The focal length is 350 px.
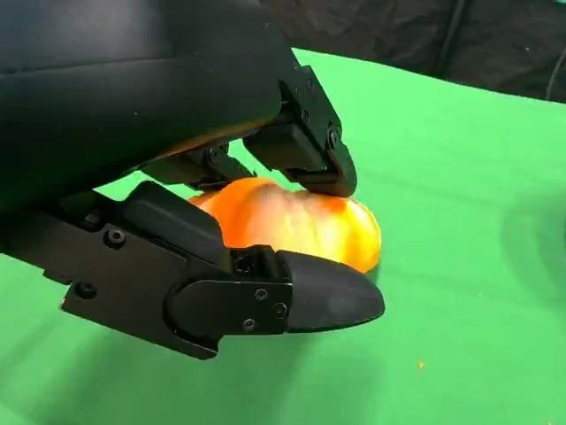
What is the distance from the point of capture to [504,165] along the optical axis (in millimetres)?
269

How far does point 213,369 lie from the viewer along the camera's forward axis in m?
0.142

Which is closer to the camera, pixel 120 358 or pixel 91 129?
pixel 91 129

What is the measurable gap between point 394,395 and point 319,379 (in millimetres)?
30

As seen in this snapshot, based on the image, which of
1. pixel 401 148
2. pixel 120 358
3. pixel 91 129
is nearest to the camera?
pixel 91 129

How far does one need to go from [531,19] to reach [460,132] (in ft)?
2.292

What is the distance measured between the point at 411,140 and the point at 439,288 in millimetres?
158

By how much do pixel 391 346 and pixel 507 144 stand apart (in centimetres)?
23.5

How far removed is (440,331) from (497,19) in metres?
0.915

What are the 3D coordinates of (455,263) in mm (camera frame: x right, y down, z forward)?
(91, 27, 189)

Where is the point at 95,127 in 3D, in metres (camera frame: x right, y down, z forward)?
(-0.033, -0.015, 0.059)

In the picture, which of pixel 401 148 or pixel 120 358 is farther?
pixel 401 148

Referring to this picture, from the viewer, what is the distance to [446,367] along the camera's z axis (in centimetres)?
14.2

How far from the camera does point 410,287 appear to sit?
0.576 feet

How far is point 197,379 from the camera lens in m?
0.139

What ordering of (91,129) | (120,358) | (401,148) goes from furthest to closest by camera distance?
1. (401,148)
2. (120,358)
3. (91,129)

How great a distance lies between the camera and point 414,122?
1.050 ft

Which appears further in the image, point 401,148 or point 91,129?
point 401,148

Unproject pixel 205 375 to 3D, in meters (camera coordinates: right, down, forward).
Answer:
(-0.033, 0.066, 0.140)

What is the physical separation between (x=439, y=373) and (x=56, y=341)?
0.165 metres

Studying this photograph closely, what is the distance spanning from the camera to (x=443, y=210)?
0.224 m

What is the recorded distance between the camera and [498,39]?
2.648ft

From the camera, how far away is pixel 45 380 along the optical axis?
5.54 inches
